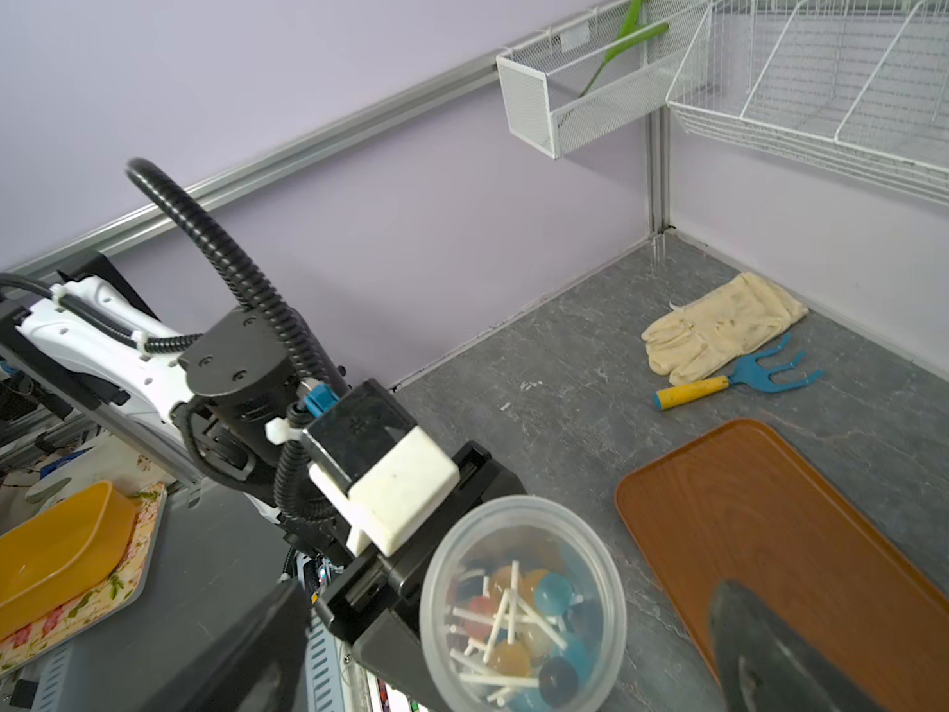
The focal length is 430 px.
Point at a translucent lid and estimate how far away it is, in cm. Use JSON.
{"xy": [547, 670], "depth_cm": 12.4}
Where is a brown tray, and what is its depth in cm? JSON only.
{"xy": [730, 510], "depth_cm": 50.6}
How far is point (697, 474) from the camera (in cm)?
54.4
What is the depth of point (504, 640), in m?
0.128
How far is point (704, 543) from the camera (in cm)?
48.9
